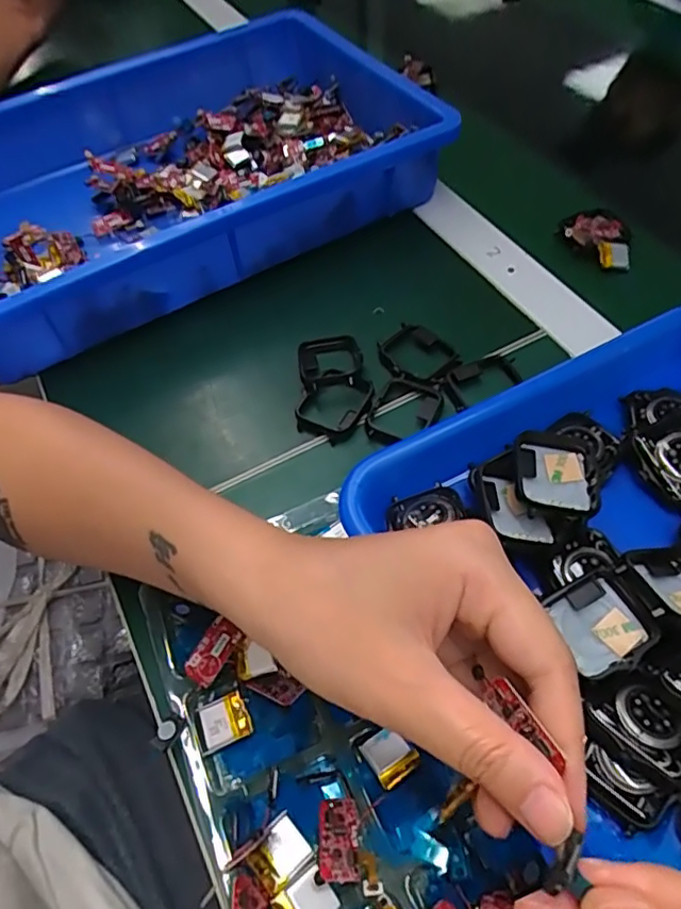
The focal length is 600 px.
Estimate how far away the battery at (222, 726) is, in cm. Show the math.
Opposite edges: (200, 735), (249, 711)
True span ~ 2.3 cm
Apparent span = sqrt((249 - 200)**2 + (735 - 711)**2) = 55 px
Distance = focal length * true span / apparent span = 600 * 2.3 / 55 = 25.1 cm
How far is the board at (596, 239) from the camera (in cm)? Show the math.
Opposite edges: (566, 220), (629, 269)
True span ~ 5.5 cm
Apparent span = sqrt((629 - 566)**2 + (269 - 220)**2) = 80 px
Distance = focal length * true span / apparent span = 600 * 5.5 / 80 = 41.2 cm
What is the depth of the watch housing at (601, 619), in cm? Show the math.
Opposite edges: (584, 577), (631, 666)
True span ~ 4.1 cm
Apparent span = sqrt((631 - 584)**2 + (666 - 577)**2) = 101 px
Distance = focal length * true span / apparent span = 600 * 4.1 / 101 = 24.4 cm
